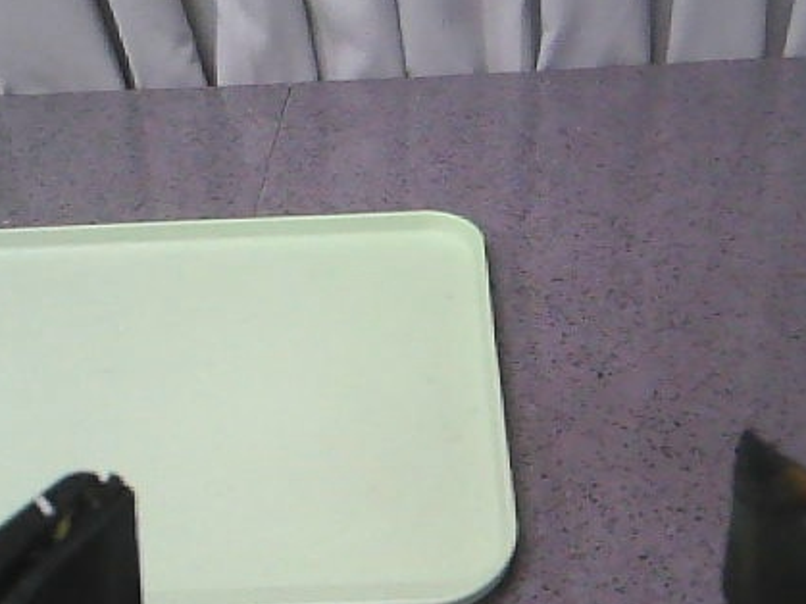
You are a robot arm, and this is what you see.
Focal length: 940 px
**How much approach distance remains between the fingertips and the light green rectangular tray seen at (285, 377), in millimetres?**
Roughly 300 millimetres.

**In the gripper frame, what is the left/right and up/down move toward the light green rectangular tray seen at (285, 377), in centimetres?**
In the end effector's frame, pointing the fingers straight at the light green rectangular tray seen at (285, 377) calls for a shift of 6.1 centimetres left and 13.0 centimetres down.

